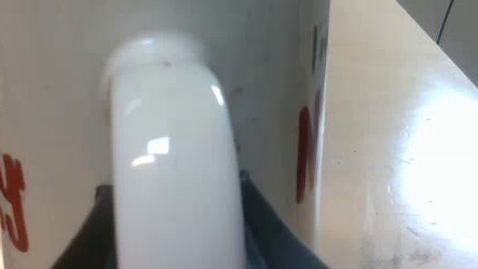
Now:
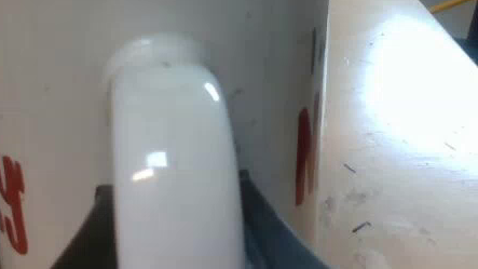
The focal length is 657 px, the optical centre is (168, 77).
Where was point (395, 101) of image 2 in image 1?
[451, 171]
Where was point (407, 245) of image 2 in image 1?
out of view
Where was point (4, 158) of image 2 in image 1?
on the gripper
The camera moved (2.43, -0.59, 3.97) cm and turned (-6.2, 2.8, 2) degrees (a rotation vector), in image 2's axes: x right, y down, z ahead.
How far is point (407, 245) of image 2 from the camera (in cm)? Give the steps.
Match in image 1: out of view, so can't triangulate
Depth ≈ 27.4 cm
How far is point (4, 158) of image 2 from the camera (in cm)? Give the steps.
Match in image 1: it moves with the camera, so can't triangulate
Depth ≈ 13.9 cm
